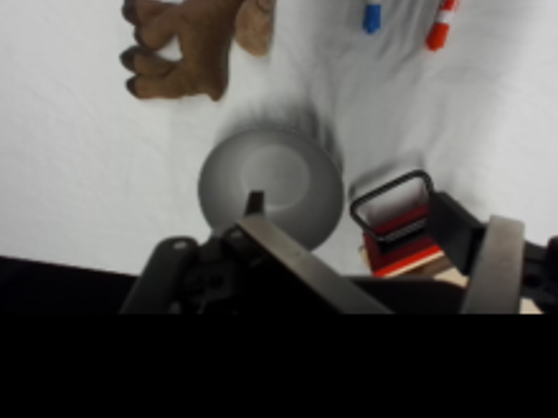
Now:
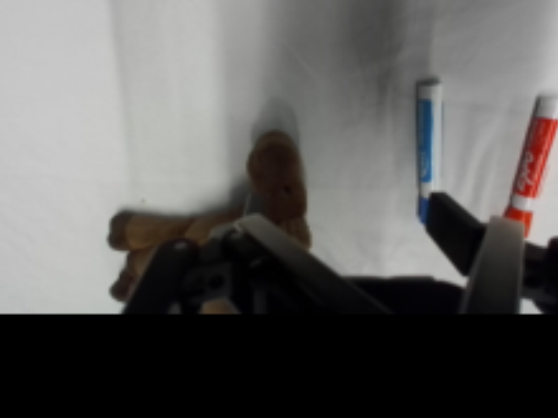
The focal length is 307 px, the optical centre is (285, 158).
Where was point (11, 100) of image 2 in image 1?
out of view
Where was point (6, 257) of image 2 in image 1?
[41, 31]
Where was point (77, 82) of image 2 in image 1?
out of view
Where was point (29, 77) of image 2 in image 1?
out of view
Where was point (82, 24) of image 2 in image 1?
out of view
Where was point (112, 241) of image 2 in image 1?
[126, 14]
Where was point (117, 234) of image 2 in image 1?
[130, 8]
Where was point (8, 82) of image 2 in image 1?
out of view
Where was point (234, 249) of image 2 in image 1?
on the gripper
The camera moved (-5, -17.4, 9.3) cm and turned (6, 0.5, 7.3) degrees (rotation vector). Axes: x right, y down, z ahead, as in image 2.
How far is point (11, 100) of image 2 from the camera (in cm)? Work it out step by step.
Same point in image 1: out of view, so can't triangulate
Estimated depth ≈ 26.4 cm
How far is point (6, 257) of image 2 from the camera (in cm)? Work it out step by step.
Same point in image 1: (41, 31)
Lens distortion: small
With the camera's turn undone = (41, 31) rotated by (-6, -0.5, -7.3) degrees = (33, 97)
Disparity in y = 97 − 257 = -160 px
Pixels from centre = 97 − 158 = -61 px
Depth = (focal length × move down − pixels from centre × move ahead) ÷ disparity = (307 × (-17.4) − (-61) × 9.3) ÷ (-160) = (-5341.8 − (-567.3)) ÷ (-160) = -4774.5 ÷ (-160) = 29.8 cm
